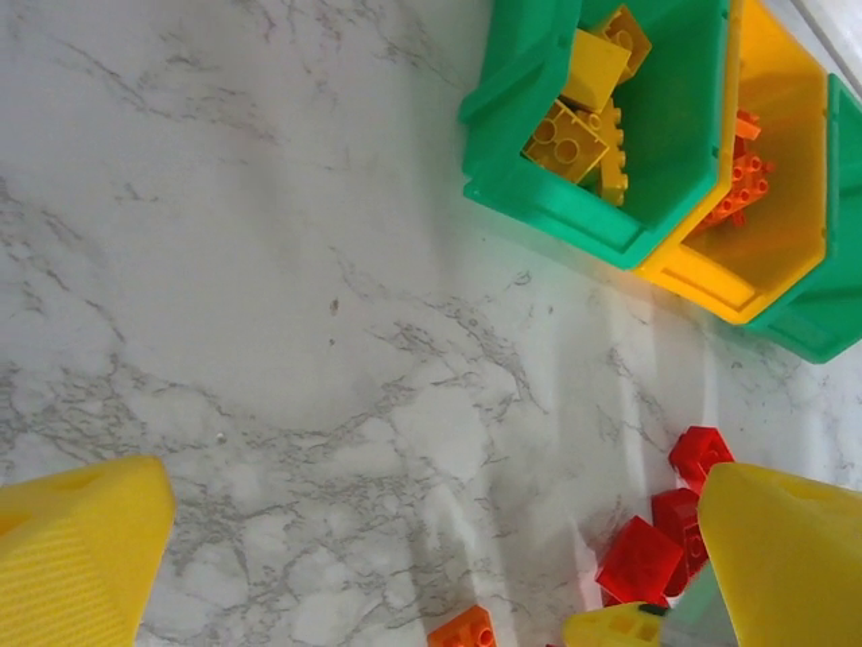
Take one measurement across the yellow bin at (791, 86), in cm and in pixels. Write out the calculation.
True size ≈ 18.2 cm
Edge pixels: (712, 311), (807, 51)
Size in the image = √((807 − 712)² + (311 − 51)²) = 277 px
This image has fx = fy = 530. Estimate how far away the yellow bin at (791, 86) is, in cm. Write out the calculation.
Depth = focal length × true size ÷ size in the image = 530 × 18.2 ÷ 277 = 34.8 cm
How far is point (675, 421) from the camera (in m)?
0.37
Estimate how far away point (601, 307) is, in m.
0.34
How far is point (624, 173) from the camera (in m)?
0.32
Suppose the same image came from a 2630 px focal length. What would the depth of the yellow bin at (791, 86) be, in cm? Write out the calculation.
Depth = focal length × true size ÷ size in the image = 2630 × 18.2 ÷ 277 = 172.8 cm
